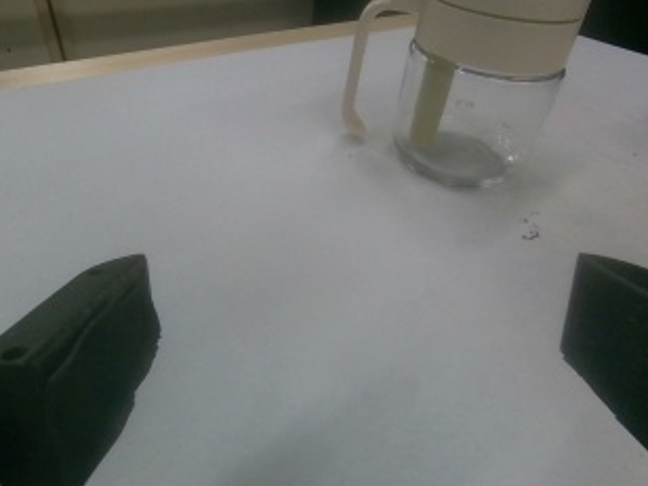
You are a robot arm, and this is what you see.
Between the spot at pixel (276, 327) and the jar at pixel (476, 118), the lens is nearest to the spot at pixel (276, 327).
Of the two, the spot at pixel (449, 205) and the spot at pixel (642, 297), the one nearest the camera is the spot at pixel (642, 297).
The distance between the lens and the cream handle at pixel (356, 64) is 26.7 centimeters.
